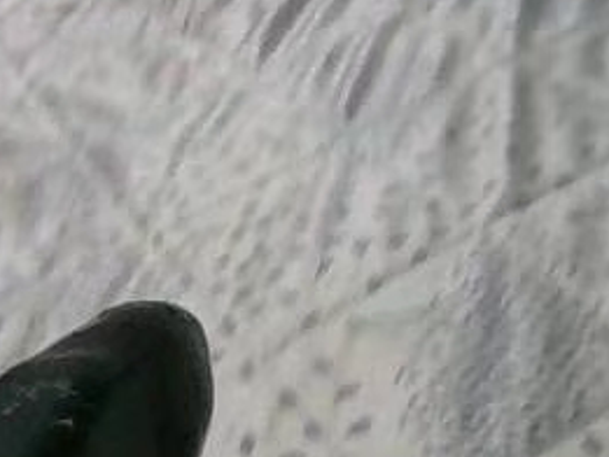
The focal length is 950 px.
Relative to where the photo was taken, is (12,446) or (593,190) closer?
(12,446)

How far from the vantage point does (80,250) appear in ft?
1.362

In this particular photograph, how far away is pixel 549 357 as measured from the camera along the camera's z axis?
0.962 feet

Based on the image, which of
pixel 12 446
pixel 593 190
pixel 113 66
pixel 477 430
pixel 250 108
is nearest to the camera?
pixel 12 446

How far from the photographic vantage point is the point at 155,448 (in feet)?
0.285

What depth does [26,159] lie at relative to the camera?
495 millimetres

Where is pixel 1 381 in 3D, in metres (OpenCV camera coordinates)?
(-0.024, 0.012, 0.079)

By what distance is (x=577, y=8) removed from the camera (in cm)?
47.6

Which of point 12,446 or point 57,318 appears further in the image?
point 57,318

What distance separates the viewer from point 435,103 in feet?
1.425

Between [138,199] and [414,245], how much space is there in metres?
0.140

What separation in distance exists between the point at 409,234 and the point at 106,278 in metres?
0.123

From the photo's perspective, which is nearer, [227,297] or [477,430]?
[477,430]

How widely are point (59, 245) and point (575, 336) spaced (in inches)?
8.99

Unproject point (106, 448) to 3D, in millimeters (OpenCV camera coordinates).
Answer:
(-15, 17, 75)

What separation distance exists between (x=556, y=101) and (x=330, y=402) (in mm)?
185

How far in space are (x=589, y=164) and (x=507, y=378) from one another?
0.384 ft

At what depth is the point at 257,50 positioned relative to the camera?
0.527m

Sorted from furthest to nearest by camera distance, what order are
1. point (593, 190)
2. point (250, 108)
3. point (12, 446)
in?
1. point (250, 108)
2. point (593, 190)
3. point (12, 446)

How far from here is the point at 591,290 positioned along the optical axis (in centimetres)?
31.2

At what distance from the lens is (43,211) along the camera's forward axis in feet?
1.478

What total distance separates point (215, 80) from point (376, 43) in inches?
3.38

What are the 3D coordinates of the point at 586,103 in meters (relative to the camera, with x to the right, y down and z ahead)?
(0.122, -0.054, 0.402)
